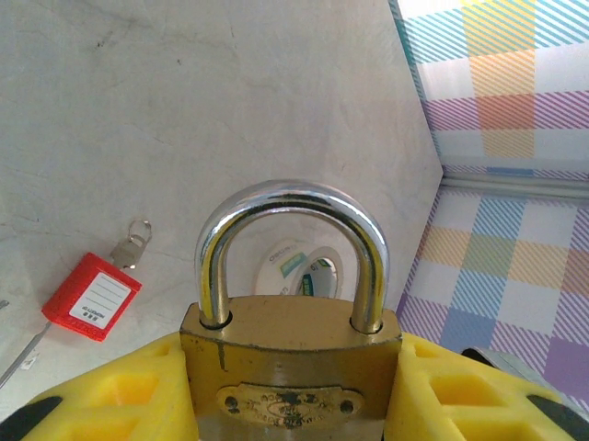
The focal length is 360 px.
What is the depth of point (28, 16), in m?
0.195
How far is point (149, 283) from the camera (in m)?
0.279
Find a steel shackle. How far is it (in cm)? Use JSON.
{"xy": [267, 197], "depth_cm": 7.3}
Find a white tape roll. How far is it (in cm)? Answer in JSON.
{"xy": [304, 268], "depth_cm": 35.4}
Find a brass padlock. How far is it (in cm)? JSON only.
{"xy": [282, 367], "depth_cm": 7.4}
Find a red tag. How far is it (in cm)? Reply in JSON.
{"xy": [93, 298], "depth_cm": 22.6}
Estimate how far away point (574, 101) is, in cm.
56.1
